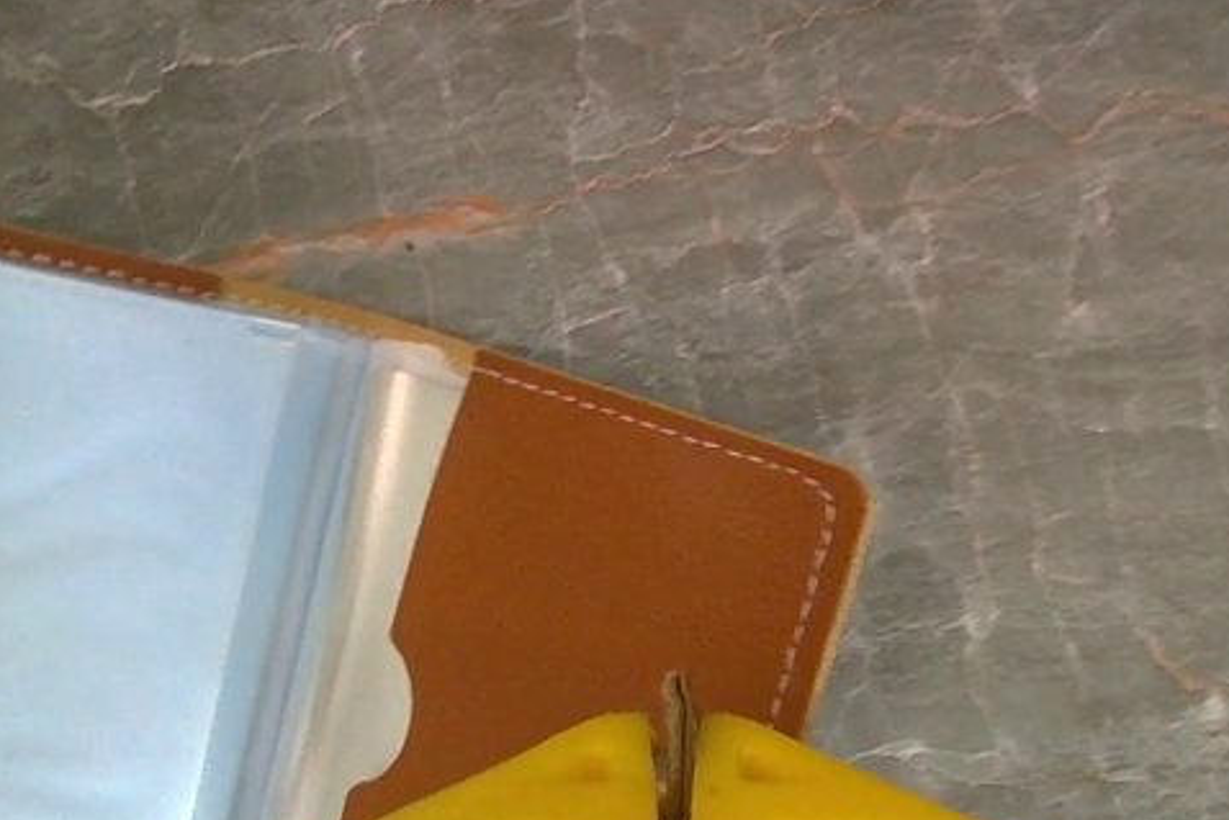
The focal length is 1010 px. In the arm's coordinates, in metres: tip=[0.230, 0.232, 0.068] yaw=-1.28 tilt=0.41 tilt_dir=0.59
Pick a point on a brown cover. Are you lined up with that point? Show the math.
Brown cover: at (597, 553)
Where the gripper would land: (727, 623)
Error right in the image ≈ -0.018 m
Error up in the image ≈ 0.010 m
Image right, in the arm's axes = (cos(yaw), sin(yaw)) = (cos(-1.28), sin(-1.28)) = (0.287, -0.958)
Image up, in the arm's axes = (-sin(yaw), cos(yaw)) = (0.958, 0.287)
Move = error right × image right + error up × image up = -0.018 × (0.287, -0.958) + 0.010 × (0.958, 0.287) = (0.004, 0.020) m
Goal = tip + move = (0.230, 0.232) + (0.004, 0.020) = (0.234, 0.252) m
Distance to move = √(0.004² + 0.020²) = 0.02040 m
Lined up (within 0.02 m)? 0.02040 ≥ 0.02, so no
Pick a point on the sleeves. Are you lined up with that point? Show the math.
Sleeves: at (83, 607)
Where the gripper would land: (727, 623)
Error right in the image ≈ -0.083 m
Error up in the image ≈ 0.004 m
Image right, in the arm's axes = (cos(yaw), sin(yaw)) = (cos(-1.28), sin(-1.28)) = (0.287, -0.958)
Image up, in the arm's axes = (-sin(yaw), cos(yaw)) = (0.958, 0.287)
Move = error right × image right + error up × image up = -0.083 × (0.287, -0.958) + 0.004 × (0.958, 0.287) = (-0.020, 0.081) m
Goal = tip + move = (0.230, 0.232) + (-0.020, 0.081) = (0.210, 0.313) m
Distance to move = √((-0.020)² + 0.081²) = 0.083 m
Lined up (within 0.02 m)? 0.083 ≥ 0.02, so no
